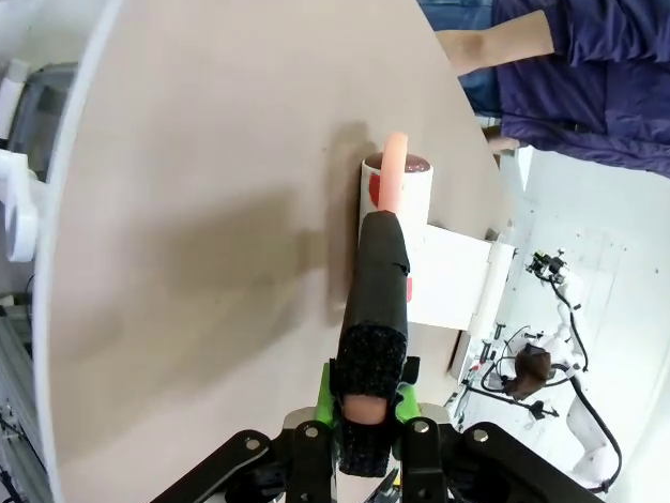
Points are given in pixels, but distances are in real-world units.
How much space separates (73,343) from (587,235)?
12.838ft

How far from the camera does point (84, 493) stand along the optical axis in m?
0.113

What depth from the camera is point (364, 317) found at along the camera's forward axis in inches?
4.20

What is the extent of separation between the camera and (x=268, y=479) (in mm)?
89

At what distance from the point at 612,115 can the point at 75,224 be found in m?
0.684

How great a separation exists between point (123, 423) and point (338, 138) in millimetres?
179

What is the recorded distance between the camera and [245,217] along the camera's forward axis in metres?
0.168

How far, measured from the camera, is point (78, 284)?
106 mm

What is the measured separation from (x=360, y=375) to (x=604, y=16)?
22.82 inches

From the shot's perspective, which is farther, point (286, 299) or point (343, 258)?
point (343, 258)

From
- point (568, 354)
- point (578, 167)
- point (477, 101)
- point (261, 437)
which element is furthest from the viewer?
point (578, 167)

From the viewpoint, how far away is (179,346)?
15.0 cm

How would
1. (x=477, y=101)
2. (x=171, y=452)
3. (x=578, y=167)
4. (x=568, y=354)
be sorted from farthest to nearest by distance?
(x=578, y=167) → (x=568, y=354) → (x=477, y=101) → (x=171, y=452)

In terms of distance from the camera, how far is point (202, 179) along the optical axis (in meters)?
0.141

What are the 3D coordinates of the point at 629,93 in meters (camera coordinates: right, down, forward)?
(0.459, -0.249, 0.445)

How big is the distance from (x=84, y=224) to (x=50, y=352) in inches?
1.74

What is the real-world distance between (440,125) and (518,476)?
1.103 ft

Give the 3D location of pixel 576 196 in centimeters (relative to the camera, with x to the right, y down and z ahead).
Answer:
(230.6, -53.6, 319.8)

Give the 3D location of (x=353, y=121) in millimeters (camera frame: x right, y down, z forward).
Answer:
(11, -77, 222)

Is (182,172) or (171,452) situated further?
(171,452)

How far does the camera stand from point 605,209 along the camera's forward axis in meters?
3.025

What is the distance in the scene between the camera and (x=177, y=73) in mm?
117

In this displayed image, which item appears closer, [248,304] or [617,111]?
[248,304]
